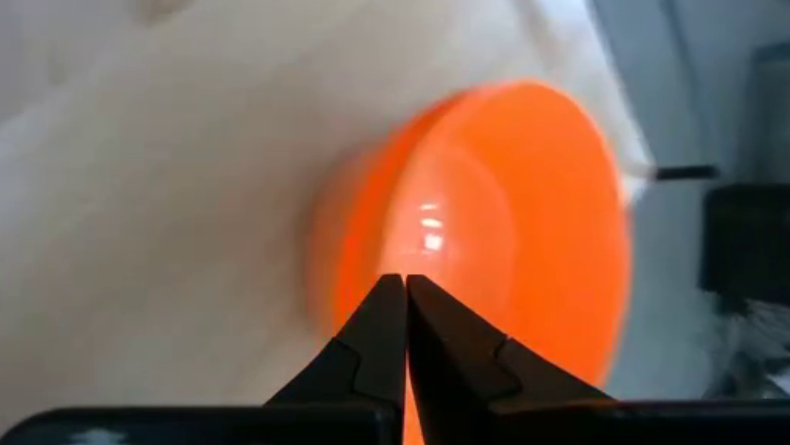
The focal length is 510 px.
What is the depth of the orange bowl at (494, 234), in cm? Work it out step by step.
True size ≈ 10.7 cm
Edge pixels: (334, 186), (627, 246)
Size in pixels = √((627 - 334)² + (246 - 186)²) = 299 px
Distance from the camera = focal length × true size / size in pixels = 510 × 10.7 / 299 = 18.3 cm
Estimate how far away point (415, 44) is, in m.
0.190
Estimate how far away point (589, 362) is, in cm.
17.8
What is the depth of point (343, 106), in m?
0.177
